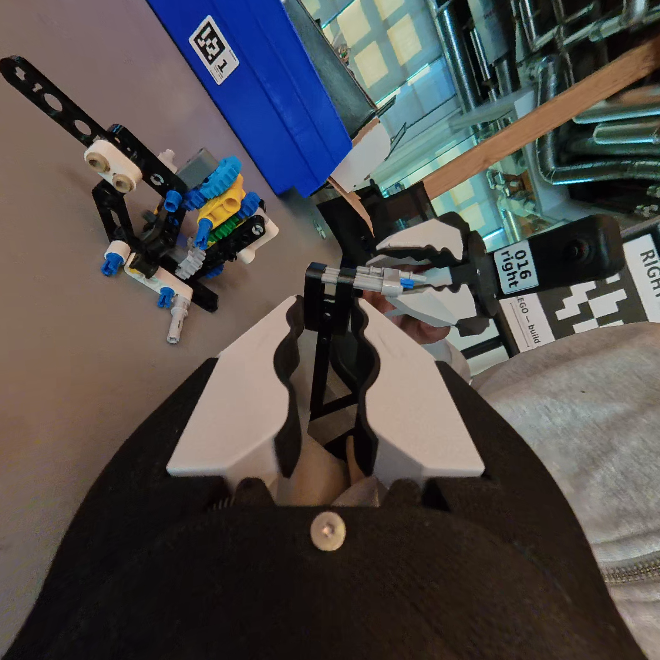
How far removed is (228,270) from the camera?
0.201 metres

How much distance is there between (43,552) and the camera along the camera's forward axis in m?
0.076

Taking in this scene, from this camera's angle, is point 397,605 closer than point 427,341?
Yes

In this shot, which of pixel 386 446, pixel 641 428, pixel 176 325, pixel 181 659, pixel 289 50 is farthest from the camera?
pixel 289 50

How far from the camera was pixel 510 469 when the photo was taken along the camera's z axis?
6.4 centimetres

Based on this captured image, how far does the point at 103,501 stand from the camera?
0.058m

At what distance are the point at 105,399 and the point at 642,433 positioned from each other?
28.8 centimetres

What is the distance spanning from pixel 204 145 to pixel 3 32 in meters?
0.127

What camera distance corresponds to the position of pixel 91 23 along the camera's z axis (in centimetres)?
18.5

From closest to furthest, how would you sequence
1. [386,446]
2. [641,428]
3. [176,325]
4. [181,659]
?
[181,659] → [386,446] → [176,325] → [641,428]

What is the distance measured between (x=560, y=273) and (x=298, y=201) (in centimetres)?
33.9

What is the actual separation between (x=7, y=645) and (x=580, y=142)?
4.297 meters

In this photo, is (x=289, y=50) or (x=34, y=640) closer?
(x=34, y=640)

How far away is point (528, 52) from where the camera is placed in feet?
10.825

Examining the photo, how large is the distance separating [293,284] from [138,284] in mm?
164

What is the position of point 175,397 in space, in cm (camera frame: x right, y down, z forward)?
(-4.2, 1.8, 8.1)

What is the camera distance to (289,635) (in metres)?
0.040

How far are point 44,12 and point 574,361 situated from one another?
1.402 ft

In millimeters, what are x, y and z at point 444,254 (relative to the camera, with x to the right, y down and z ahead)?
(80, -53, 208)

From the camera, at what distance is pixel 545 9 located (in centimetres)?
303.0

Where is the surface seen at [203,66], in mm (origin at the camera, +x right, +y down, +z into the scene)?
(-124, -257, 289)

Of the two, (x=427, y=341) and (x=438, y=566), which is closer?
(x=438, y=566)

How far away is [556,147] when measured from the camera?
3256 millimetres
